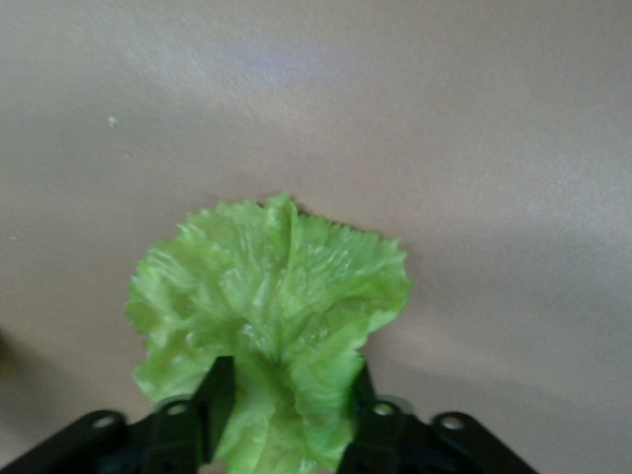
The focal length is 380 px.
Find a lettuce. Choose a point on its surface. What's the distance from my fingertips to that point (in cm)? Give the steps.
Where the fingertips would meet: pixel (293, 377), depth ≈ 16.4 cm
Lettuce: pixel (269, 285), depth ≈ 14.2 cm
Ahead = object depth - fingertip depth = 14.2 - 16.4 = -2.2 cm
Right of the fingertips ≈ -0.7 cm
Down from the fingertips ≈ -4.2 cm
Total distance = √(ahead² + right² + down²) = √((-2.2)² + (-0.7)² + (-4.2)²) = 4.8 cm
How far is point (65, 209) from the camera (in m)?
0.168
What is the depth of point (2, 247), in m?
0.175
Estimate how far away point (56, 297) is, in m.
0.177
